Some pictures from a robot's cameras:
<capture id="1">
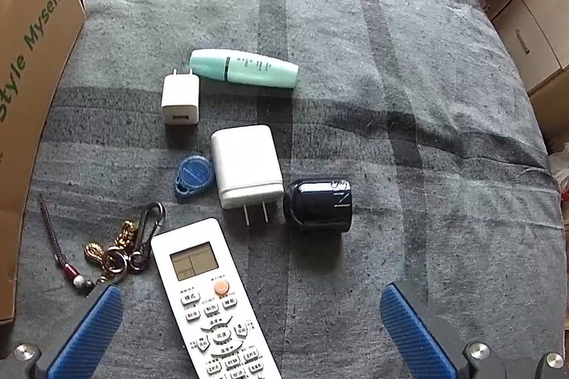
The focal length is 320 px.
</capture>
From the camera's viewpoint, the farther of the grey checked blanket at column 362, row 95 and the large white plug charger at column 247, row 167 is the grey checked blanket.
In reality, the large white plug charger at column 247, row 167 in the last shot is 43 mm wide.
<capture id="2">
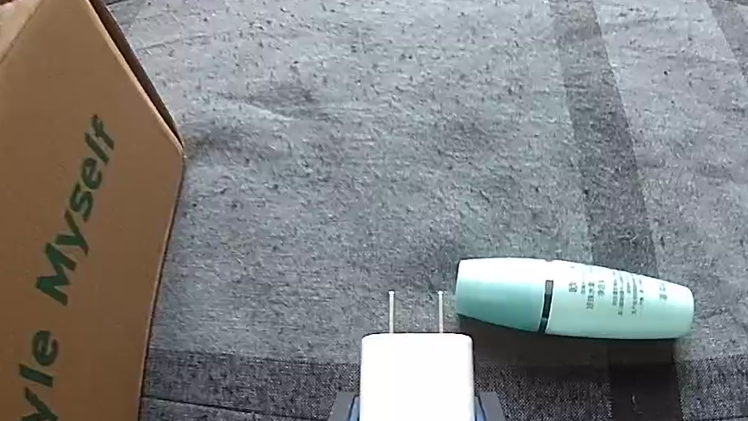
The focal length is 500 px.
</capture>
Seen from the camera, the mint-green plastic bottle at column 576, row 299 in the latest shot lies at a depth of 163 mm.
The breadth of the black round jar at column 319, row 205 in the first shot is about 33 mm.
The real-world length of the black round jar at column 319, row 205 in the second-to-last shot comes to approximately 47 mm.
